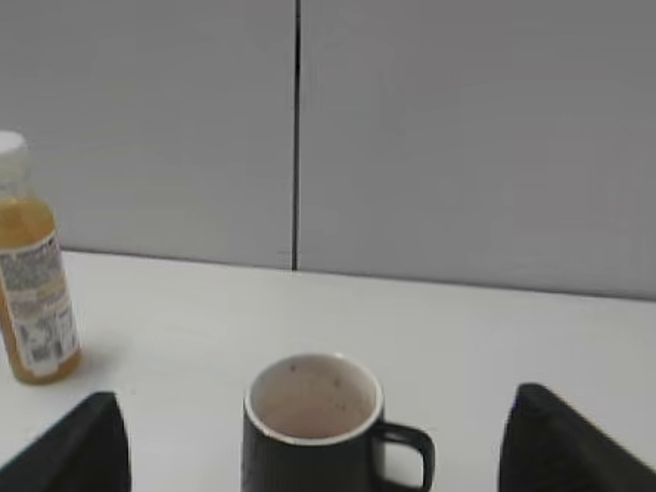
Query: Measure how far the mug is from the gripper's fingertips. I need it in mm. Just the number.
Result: 275
